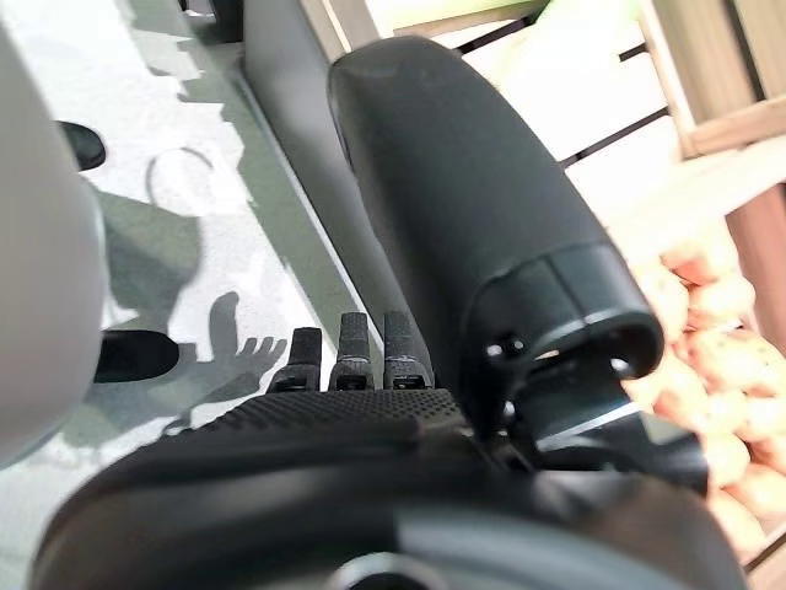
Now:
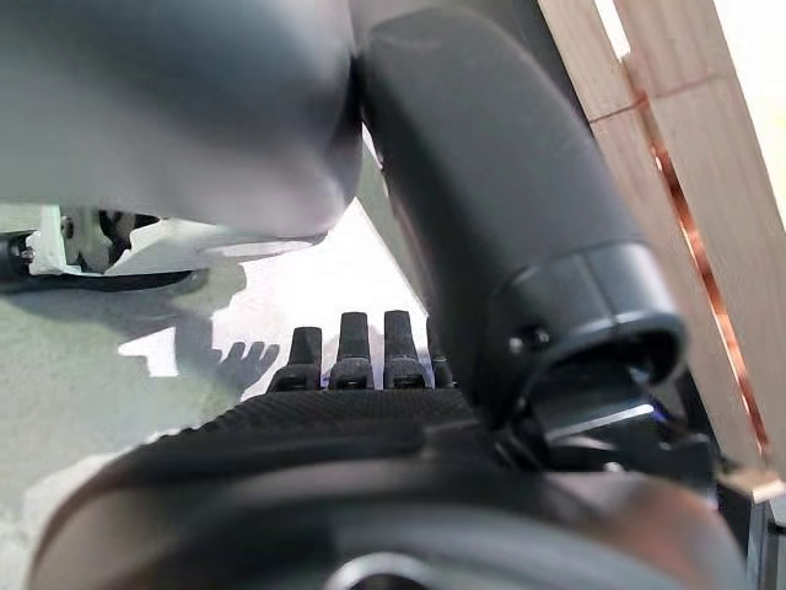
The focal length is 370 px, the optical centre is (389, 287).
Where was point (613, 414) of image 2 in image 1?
moved
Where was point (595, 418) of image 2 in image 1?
moved
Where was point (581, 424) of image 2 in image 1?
moved
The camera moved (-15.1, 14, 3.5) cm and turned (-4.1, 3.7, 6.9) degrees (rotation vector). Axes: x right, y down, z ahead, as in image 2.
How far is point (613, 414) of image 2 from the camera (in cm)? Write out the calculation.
Match in image 1: it moved, so can't triangulate
Depth by eye ≈ 5.4 cm
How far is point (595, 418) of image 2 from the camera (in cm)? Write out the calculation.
Match in image 1: it moved, so can't triangulate
Depth by eye ≈ 5.4 cm
